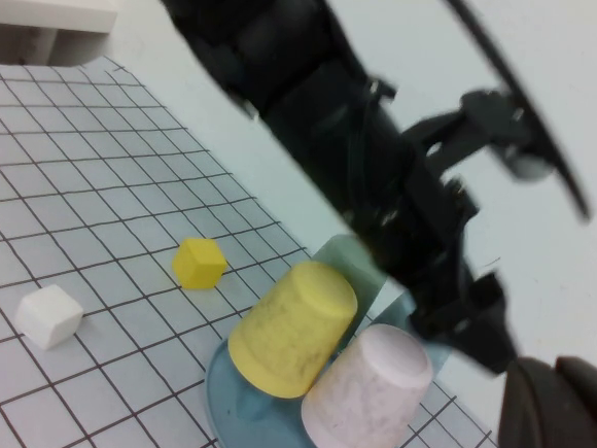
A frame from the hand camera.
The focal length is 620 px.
### Distance of the stand at (229, 390) from the lens?
461 mm

### What's the z-distance of the yellow cube at (199, 263) from the camera?
516 mm

### Which is closest to the camera between the pink cup at (371, 395) and pixel (177, 212)?
the pink cup at (371, 395)

